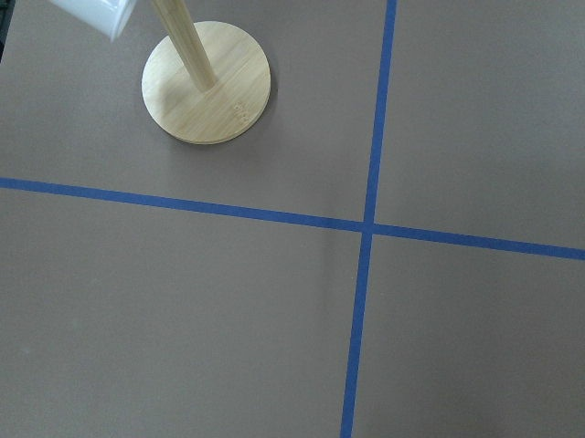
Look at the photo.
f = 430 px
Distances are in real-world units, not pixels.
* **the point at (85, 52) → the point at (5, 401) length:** 348 millimeters.
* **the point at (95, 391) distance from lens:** 386 millimeters.
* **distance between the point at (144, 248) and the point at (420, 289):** 262 millimeters.
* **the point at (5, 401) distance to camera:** 387 millimeters.
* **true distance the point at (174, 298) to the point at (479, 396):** 289 millimeters.
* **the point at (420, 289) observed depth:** 392 millimeters.
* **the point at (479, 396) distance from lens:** 376 millimeters.
